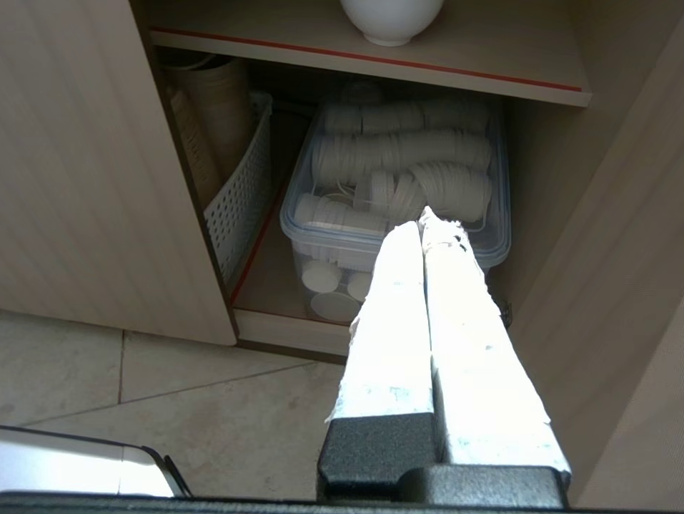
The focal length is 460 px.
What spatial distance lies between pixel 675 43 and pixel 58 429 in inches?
35.66

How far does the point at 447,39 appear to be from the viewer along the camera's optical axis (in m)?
0.513

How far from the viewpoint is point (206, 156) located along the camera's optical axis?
26.16 inches

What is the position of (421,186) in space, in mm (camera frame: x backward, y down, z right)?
(-670, -103, 117)

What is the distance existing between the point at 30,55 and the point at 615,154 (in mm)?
513

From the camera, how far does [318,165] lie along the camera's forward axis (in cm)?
70.2

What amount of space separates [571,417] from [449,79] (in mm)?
363

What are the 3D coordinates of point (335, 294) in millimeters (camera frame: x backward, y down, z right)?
(-719, 59, -9)

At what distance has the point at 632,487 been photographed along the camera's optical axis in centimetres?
32.1

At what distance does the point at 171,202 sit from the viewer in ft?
1.736

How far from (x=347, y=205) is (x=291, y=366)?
1.064 feet

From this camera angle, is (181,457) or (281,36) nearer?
(281,36)

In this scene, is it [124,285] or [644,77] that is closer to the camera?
[644,77]

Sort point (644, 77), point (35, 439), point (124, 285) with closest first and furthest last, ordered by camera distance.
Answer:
1. point (644, 77)
2. point (35, 439)
3. point (124, 285)

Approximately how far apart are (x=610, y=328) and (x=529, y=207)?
25.9cm

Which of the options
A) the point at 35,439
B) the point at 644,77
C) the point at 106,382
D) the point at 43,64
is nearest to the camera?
the point at 644,77

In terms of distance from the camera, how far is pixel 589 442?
38.8 centimetres

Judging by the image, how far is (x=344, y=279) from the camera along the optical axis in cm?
69.2

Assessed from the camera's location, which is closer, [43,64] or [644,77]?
[644,77]

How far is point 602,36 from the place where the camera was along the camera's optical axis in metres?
0.442

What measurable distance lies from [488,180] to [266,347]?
1.554 ft

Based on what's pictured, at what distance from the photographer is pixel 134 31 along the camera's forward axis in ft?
1.244

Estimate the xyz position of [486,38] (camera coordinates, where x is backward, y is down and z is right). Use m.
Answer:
(-0.519, -0.254, 0.167)
